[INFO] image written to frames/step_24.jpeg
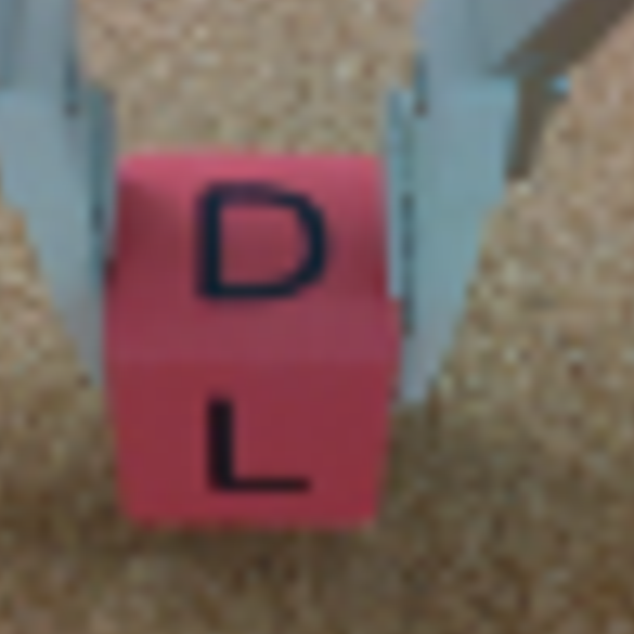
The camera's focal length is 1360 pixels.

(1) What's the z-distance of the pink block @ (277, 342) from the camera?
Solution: 15.7 cm
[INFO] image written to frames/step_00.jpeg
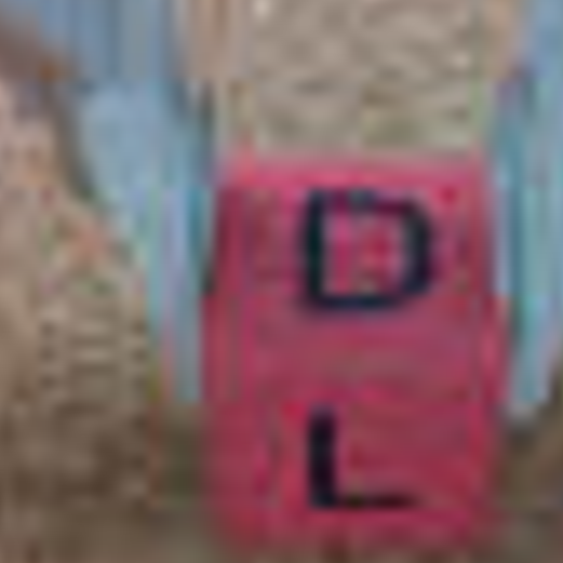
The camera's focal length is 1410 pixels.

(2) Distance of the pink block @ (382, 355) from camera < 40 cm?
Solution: Yes
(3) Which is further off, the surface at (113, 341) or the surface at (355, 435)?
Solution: The surface at (113, 341)
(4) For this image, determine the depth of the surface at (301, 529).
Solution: 17.7 cm
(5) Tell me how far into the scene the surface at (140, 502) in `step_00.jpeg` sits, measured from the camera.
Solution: 18.3 cm
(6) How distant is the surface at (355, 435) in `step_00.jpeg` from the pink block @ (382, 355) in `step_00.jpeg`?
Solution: 1.4 cm
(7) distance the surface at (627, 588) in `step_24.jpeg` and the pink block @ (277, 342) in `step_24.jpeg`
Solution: 6.7 cm
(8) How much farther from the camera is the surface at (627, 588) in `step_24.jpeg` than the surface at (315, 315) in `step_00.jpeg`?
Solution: 2.7 cm
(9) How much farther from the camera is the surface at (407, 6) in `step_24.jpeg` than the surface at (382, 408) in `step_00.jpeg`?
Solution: 11.4 cm
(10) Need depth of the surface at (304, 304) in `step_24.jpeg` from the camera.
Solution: 16.0 cm
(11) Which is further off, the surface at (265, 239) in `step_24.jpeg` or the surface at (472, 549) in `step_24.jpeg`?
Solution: The surface at (472, 549) in `step_24.jpeg`
